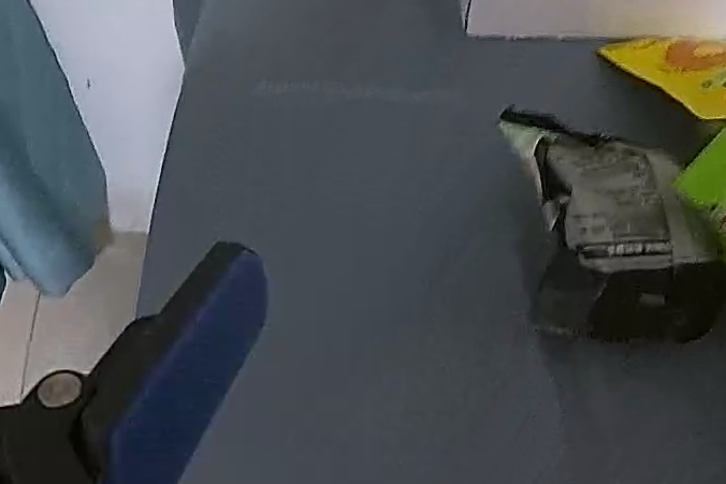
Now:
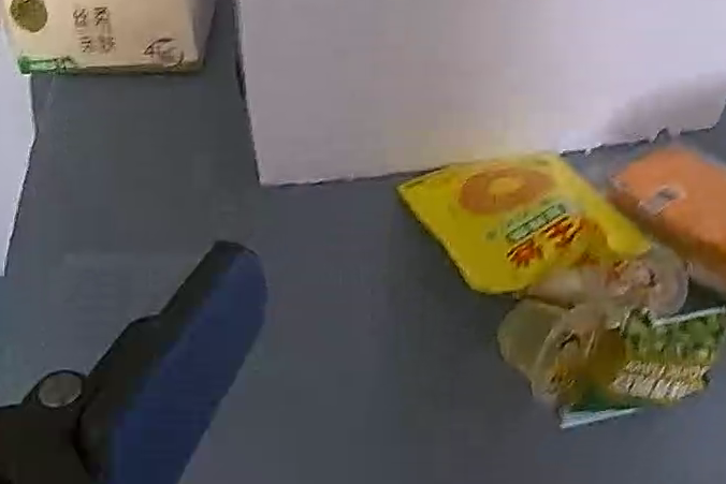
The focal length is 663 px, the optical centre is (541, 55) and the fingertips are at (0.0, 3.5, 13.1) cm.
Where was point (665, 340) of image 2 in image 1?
out of view
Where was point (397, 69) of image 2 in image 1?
out of view
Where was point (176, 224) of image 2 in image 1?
[384, 60]
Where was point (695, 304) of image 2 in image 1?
out of view
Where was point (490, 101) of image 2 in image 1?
out of view
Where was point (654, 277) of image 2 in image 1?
out of view
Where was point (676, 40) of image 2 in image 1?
out of view
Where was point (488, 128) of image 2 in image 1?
[680, 8]
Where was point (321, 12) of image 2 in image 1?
out of view
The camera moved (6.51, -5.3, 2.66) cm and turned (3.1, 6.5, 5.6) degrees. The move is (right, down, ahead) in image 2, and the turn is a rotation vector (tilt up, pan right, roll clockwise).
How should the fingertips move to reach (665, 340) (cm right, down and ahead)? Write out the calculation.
Match in image 1: out of view, so can't triangulate
Estimated depth: about 24.5 cm
Right of the camera: about 5.0 cm
Down from the camera: about 11.5 cm
From the fingertips = (right, down, depth) - fingertips = (5.0, 11.5, 24.5) - (0.0, 3.5, 13.1) = (5.0, 8.0, 11.4) cm
Between the fingers? no
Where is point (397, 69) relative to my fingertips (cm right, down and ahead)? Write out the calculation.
Match in image 1: out of view, so can't triangulate
Estimated depth: about 29.8 cm
Right of the camera = (x - centre x) * depth / focal length = (397 - 541) * 29.8 / 663 = -6.5 cm
Down from the camera = (y - centre y) * depth / focal length = (69 - 55) * 29.8 / 663 = 0.6 cm
From the fingertips = (right, down, depth) - fingertips = (-6.5, 0.6, 29.8) - (0.0, 3.5, 13.1) = (-6.5, -2.9, 16.7) cm
Between the fingers? no
